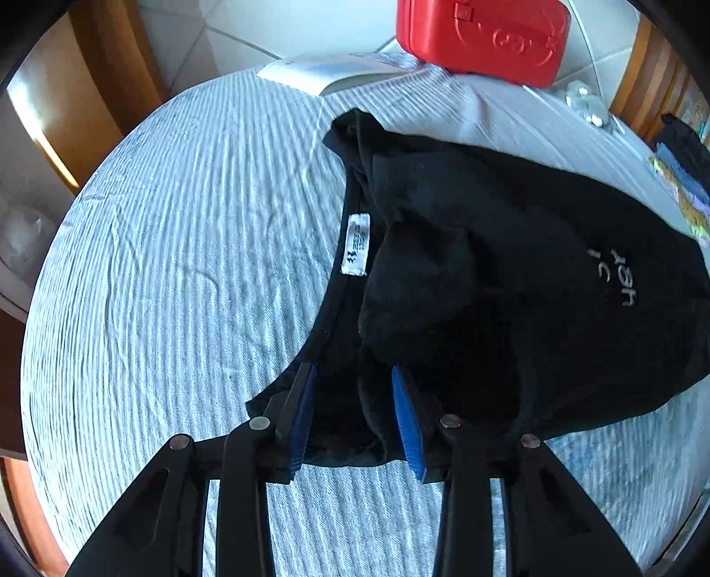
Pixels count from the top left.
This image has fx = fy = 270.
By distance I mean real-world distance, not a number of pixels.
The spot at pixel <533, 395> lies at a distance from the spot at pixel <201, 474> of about fifteen centimetres.
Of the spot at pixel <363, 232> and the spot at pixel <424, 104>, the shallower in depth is the spot at pixel <363, 232>.
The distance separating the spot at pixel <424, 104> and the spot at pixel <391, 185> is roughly nineteen centimetres.
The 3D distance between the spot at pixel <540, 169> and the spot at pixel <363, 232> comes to nineteen centimetres.
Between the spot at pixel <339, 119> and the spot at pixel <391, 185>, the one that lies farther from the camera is the spot at pixel <339, 119>.
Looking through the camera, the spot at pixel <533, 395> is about eleven centimetres away.
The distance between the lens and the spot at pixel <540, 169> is nineteen centimetres.
